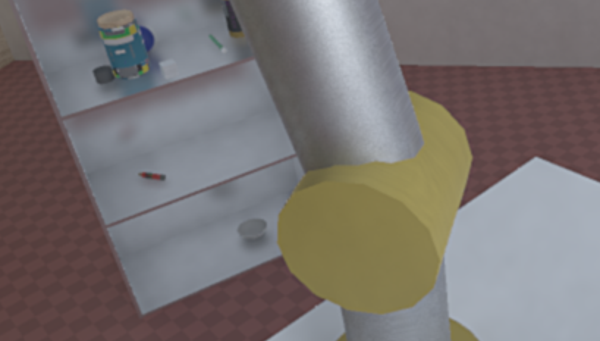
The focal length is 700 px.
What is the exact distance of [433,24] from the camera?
2737 millimetres

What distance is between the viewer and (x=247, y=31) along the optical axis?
352mm

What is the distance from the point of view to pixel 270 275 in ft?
6.26

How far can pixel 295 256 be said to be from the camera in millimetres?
394

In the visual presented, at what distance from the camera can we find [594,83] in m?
2.49

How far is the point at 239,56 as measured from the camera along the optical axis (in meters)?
1.68

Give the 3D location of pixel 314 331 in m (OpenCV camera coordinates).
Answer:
(0.013, 0.134, 0.584)

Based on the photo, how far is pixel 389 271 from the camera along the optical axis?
1.227ft

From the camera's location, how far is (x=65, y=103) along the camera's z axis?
1.61 meters

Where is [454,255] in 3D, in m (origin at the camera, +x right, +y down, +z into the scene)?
(0.142, 0.078, 0.631)

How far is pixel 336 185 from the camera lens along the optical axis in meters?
0.35
